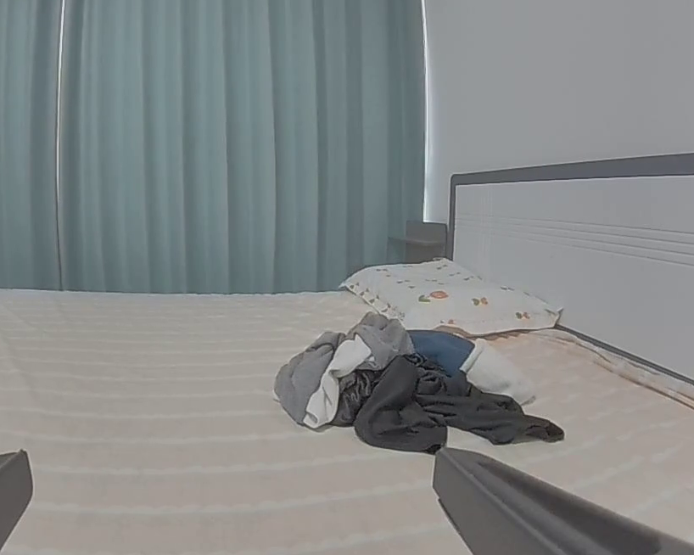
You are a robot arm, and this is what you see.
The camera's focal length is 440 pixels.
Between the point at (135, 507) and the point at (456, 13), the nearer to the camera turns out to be the point at (135, 507).
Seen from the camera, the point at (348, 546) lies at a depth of 0.435 meters.
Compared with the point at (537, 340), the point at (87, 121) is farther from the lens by 0.473 meters.
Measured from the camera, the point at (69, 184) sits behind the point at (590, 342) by 0.578 meters.
